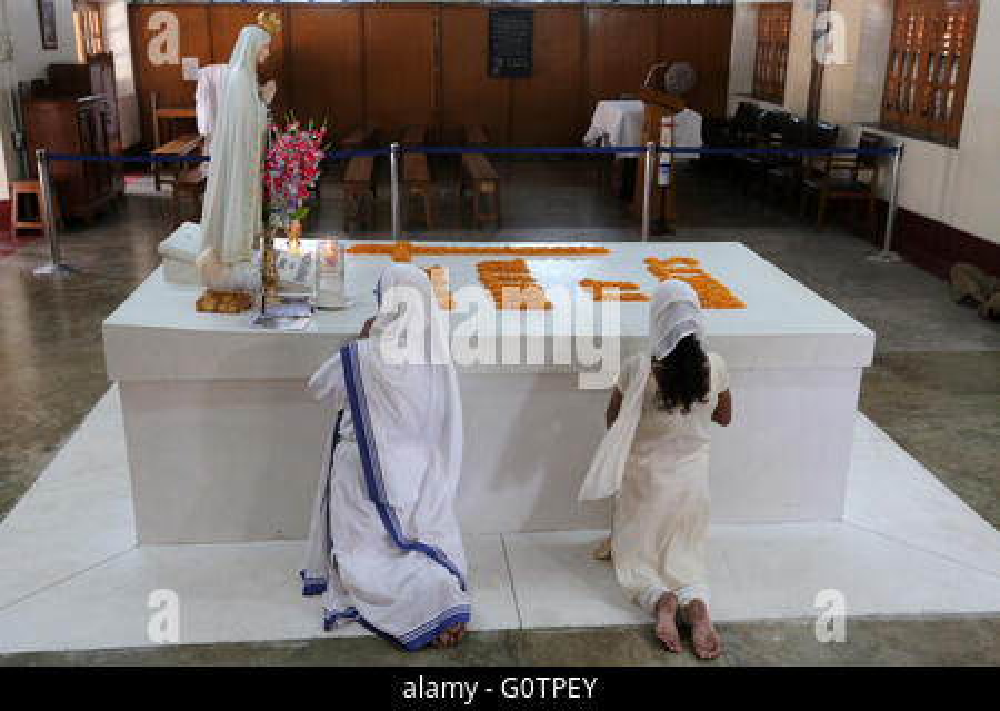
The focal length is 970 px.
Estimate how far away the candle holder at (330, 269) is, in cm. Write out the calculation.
Opposite edges: (330, 238), (330, 310)
Physical size ≈ 29.7 cm
Apparent size = 310 - 238 = 72 px
Depth = focal length · physical size / apparent size = 970 · 29.7 / 72 = 400.1 cm
